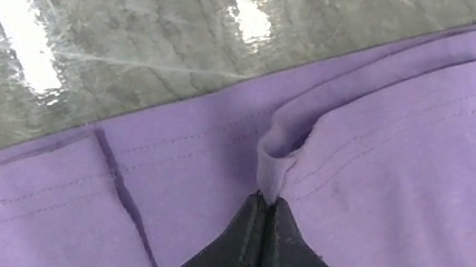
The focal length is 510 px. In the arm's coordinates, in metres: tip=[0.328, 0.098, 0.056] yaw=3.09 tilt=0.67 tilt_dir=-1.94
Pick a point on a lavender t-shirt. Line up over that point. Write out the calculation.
Lavender t-shirt: at (396, 171)
Where the gripper would land: (246, 168)
Error right in the picture ~ 0.058 m
Error up in the picture ~ -0.003 m
Picture right, in the arm's axes = (cos(yaw), sin(yaw)) = (cos(3.09), sin(3.09)) = (-0.999, 0.052)
Picture up, in the arm's axes = (-sin(yaw), cos(yaw)) = (-0.052, -0.999)
Move = error right * picture right + error up * picture up = 0.058 * (-0.999, 0.052) + (-0.003) * (-0.052, -0.999) = (-0.058, 0.006) m
Goal = tip + move = (0.328, 0.098) + (-0.058, 0.006) = (0.270, 0.104) m
Distance to move = sqrt((-0.058)**2 + 0.006**2) = 0.058 m
Lined up before moving (within 0.02 m)? 0.058 >= 0.02, so no
